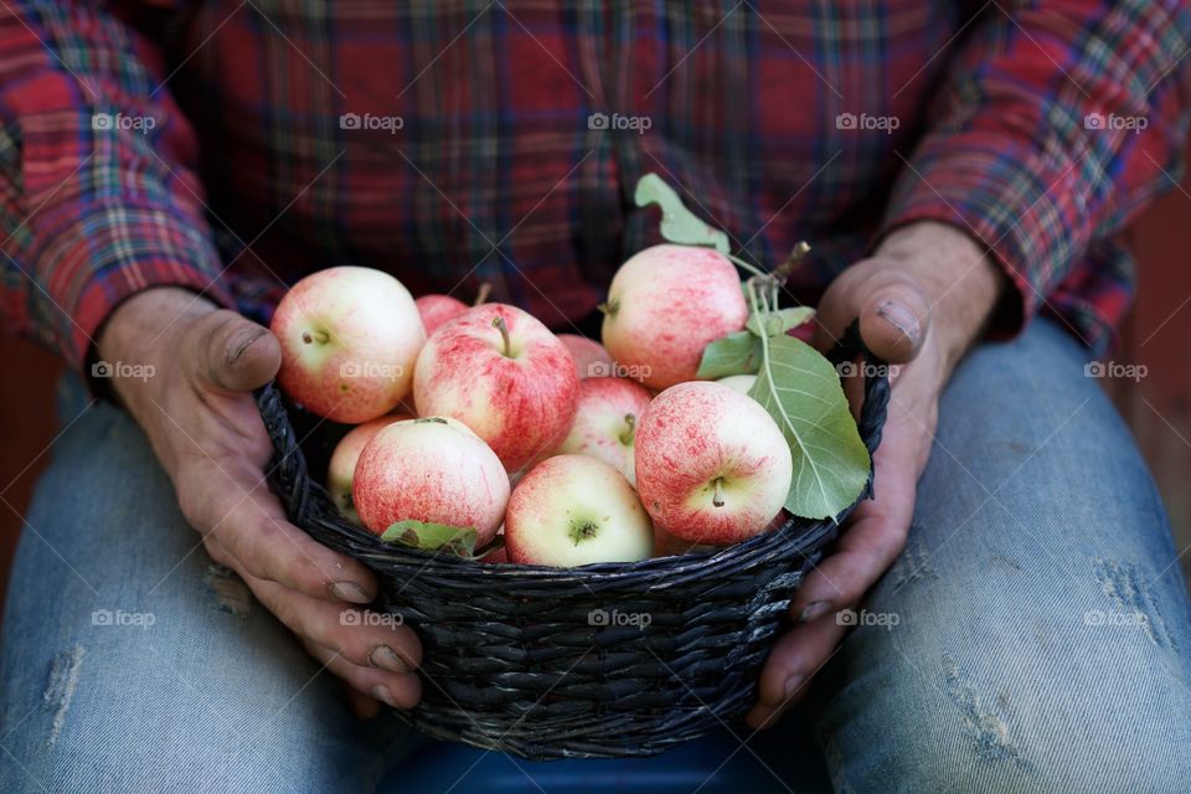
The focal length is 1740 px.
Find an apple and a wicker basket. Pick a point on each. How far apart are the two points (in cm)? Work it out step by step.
Apple: at (500, 381), depth ≈ 72.3 cm
Wicker basket: at (570, 622), depth ≈ 67.3 cm
Gap in the image plane ≈ 9.8 cm
Depth gap = 72.3 − 67.3 = 5.0 cm
Straight-line distance = √(gap in the image plane² + depth gap²) = √(9.8² + 5.0²) = 11.0 cm
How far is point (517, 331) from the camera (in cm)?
75.2
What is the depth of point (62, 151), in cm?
87.5
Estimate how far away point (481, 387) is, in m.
0.724
